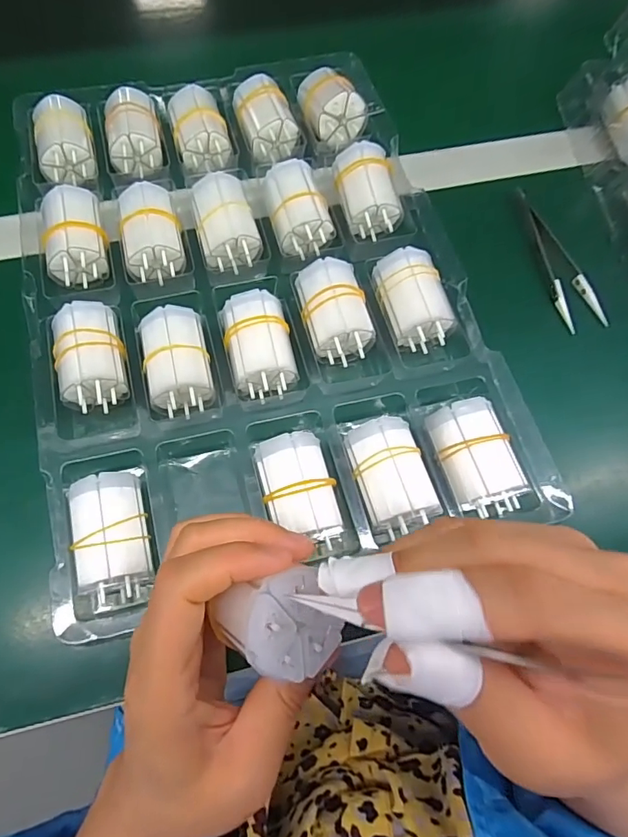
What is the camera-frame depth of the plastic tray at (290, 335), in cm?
31.8
